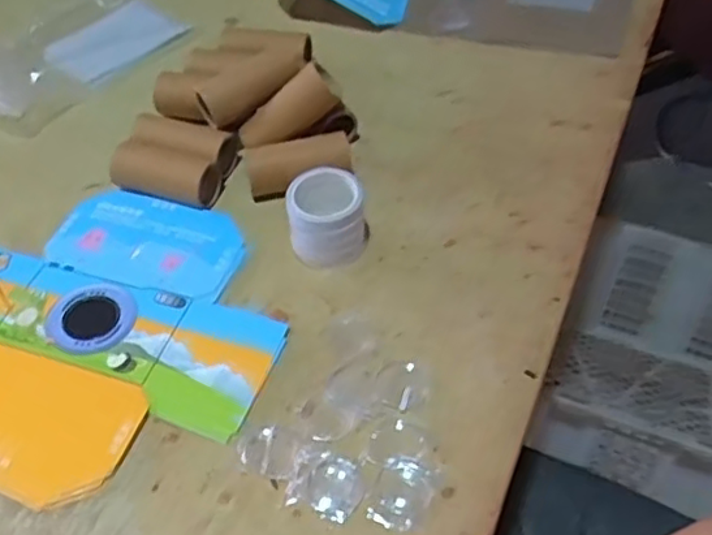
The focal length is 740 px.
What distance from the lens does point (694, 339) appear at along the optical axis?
42.95 inches

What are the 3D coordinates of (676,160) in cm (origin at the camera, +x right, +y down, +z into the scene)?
(71.0, -23.0, 173.4)

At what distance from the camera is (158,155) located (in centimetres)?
52.1

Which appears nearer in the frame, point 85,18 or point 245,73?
point 245,73

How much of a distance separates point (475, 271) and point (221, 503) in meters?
0.218

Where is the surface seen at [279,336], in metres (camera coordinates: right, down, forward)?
(-0.047, 0.042, 0.443)

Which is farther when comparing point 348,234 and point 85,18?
point 85,18

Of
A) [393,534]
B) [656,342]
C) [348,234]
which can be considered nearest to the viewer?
[393,534]

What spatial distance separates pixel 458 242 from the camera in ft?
1.628

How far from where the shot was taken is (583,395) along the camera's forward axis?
973 mm

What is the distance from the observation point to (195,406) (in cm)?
41.4

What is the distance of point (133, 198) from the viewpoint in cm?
52.4

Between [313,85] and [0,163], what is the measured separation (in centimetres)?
25.9

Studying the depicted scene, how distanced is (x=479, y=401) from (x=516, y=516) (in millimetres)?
241

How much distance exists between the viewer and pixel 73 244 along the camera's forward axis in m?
0.494

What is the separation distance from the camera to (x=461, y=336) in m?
0.447

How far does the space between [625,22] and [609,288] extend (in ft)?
1.709

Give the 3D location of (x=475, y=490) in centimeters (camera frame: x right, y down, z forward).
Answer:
(6.2, 11.6, 37.8)

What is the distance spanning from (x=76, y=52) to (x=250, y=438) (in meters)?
0.414

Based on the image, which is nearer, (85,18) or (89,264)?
(89,264)

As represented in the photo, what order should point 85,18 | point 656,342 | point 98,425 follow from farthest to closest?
point 656,342 → point 85,18 → point 98,425

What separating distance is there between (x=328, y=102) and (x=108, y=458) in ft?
0.920

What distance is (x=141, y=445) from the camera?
1.311ft
